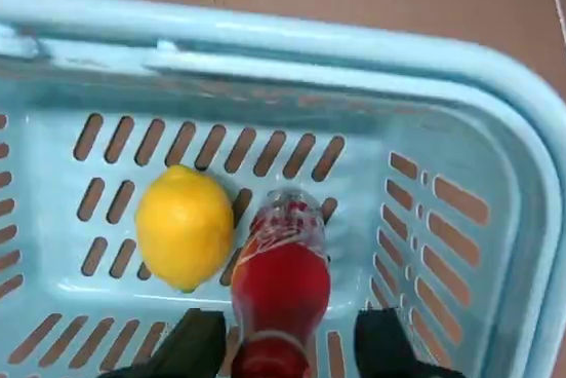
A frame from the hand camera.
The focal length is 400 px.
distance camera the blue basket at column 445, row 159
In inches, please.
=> 7.4 in.
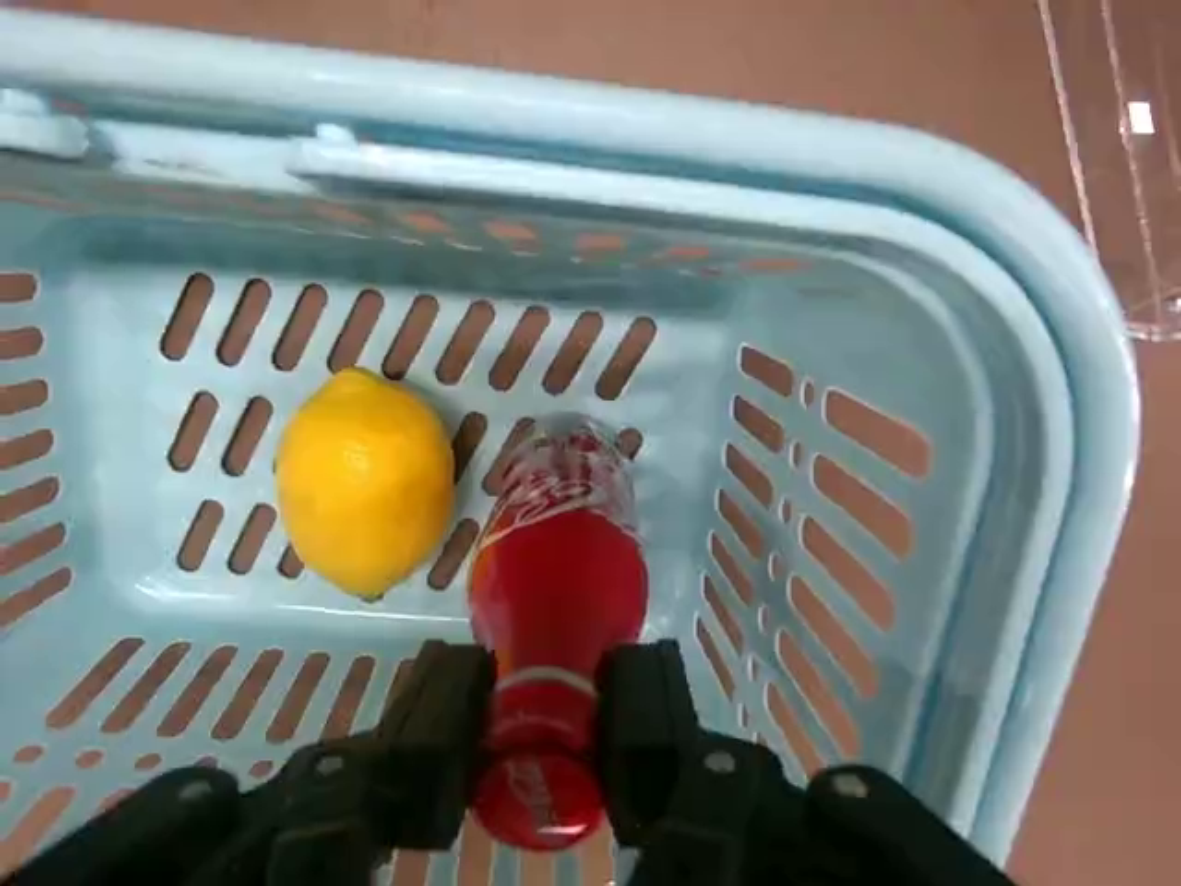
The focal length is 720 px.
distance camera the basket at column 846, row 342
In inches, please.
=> 7.2 in.
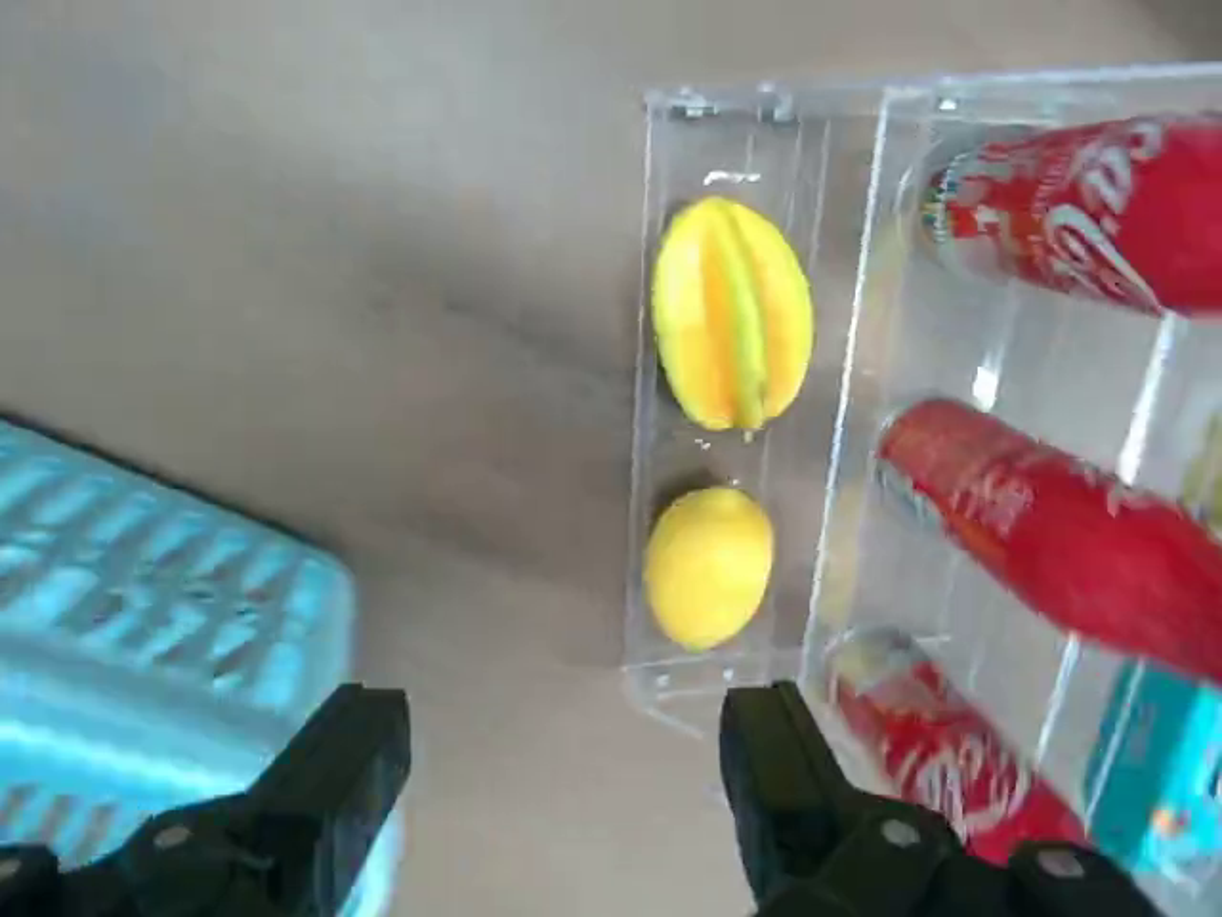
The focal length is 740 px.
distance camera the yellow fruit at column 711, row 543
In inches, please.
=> 13.9 in.
